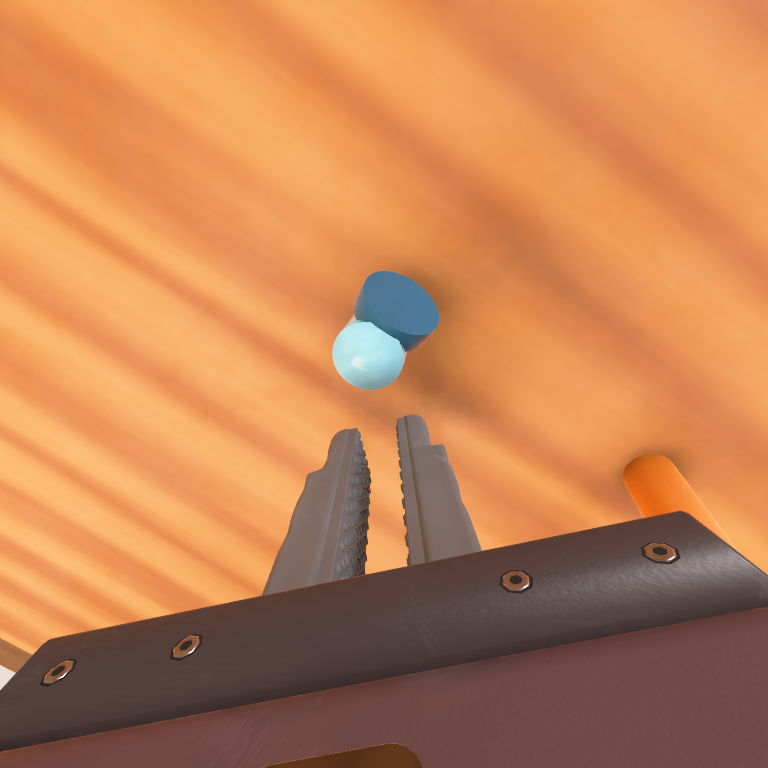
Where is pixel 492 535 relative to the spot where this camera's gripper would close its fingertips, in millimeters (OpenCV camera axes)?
(58, 53, 46)

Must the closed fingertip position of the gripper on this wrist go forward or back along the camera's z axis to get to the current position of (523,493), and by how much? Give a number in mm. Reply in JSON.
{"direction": "forward", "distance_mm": 31}

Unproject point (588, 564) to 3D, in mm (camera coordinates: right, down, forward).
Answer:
(30, 26, 63)

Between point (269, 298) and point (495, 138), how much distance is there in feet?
0.361

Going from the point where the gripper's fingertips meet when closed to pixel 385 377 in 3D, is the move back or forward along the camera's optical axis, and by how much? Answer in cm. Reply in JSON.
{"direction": "back", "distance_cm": 5.4}

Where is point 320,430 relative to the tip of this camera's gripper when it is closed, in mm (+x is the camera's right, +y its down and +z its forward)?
(-32, -4, 35)

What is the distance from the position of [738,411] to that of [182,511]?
287 millimetres

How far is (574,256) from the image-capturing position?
16.6 cm

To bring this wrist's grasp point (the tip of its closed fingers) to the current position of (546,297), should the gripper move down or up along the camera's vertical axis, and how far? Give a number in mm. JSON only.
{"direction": "up", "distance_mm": 62}

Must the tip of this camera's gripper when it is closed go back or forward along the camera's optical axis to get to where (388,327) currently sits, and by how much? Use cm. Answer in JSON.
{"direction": "back", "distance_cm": 5.9}

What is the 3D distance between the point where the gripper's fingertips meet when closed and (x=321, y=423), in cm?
4.6

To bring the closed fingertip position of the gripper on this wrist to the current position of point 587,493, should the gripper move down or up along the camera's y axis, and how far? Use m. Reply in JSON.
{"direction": "down", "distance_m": 0.026}

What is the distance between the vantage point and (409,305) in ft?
0.438

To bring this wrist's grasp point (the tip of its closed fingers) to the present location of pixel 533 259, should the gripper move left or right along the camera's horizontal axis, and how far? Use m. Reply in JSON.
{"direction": "right", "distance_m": 0.058}

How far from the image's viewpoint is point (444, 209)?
16.6 centimetres

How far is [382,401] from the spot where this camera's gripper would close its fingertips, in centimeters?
2.9

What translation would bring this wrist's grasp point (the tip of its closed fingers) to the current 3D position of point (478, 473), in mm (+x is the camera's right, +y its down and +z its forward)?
(47, 17, 31)

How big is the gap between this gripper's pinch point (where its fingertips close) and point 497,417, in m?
0.056

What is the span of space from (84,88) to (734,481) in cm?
31.7

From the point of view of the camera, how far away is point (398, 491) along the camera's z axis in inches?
8.93
